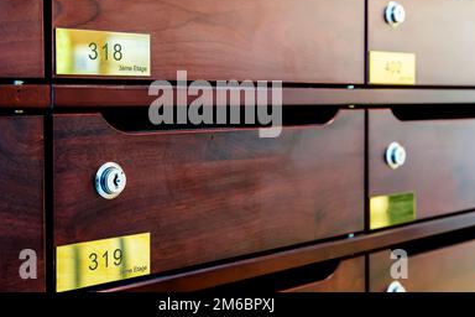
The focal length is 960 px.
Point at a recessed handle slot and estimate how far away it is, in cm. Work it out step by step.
Position in the image: (217, 119)
Edges: (105, 119), (338, 112)
Apparent span = sqrt((338 - 105)^2 + (119 - 112)^2) = 233 px
Actual span ≈ 16.8 cm
Depth = focal length * actual span / apparent span = 960 * 16.8 / 233 = 69.2 cm
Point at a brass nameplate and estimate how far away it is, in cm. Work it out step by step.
Position in the image: (102, 53)
Edges: (56, 51), (150, 56)
Apparent span = sqrt((150 - 56)^2 + (56 - 51)^2) = 94 px
Actual span ≈ 6.0 cm
Depth = focal length * actual span / apparent span = 960 * 6.0 / 94 = 61.3 cm
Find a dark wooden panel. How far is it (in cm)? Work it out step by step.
Position in the image: (210, 187)
Edges: (55, 190), (361, 185)
Apparent span = sqrt((361 - 55)^2 + (190 - 185)^2) = 306 px
Actual span ≈ 21.2 cm
Depth = focal length * actual span / apparent span = 960 * 21.2 / 306 = 66.5 cm
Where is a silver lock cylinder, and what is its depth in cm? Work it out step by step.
Position in the image: (110, 180)
Edges: (106, 198), (113, 162)
Apparent span = sqrt((113 - 106)^2 + (198 - 162)^2) = 37 px
Actual span ≈ 2.3 cm
Depth = focal length * actual span / apparent span = 960 * 2.3 / 37 = 59.7 cm
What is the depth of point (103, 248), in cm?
61.4
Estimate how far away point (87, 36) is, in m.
0.602
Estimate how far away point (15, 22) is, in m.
0.575
